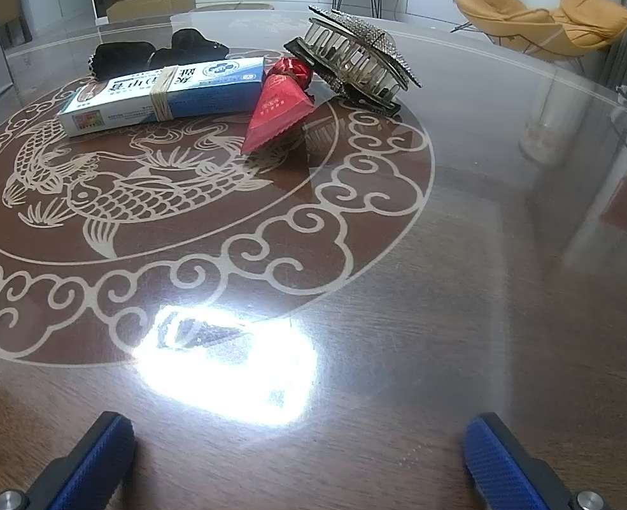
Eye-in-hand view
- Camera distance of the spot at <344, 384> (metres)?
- Roughly 0.156 m.
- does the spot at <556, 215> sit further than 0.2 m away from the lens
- Yes.
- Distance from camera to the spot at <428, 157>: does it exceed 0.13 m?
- Yes.
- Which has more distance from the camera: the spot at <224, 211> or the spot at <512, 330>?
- The spot at <224, 211>.
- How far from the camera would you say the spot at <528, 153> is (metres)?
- Roughly 0.290 m.
